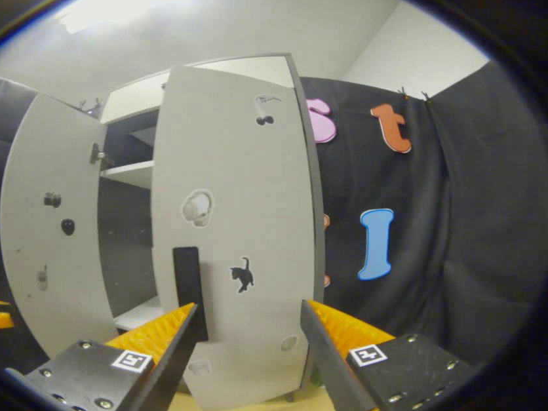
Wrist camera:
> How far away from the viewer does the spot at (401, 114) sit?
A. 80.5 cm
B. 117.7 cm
A.
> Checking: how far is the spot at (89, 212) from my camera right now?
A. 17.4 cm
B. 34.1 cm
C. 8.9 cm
B.
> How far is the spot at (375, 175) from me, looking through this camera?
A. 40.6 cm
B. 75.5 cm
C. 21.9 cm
B.
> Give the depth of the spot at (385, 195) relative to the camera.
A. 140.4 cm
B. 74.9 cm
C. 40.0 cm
B.
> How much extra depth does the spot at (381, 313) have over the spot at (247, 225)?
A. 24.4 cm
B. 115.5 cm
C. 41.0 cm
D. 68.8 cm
C.
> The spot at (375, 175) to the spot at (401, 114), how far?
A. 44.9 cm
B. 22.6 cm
A.
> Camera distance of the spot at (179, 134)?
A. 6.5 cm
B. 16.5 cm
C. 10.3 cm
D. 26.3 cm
D.
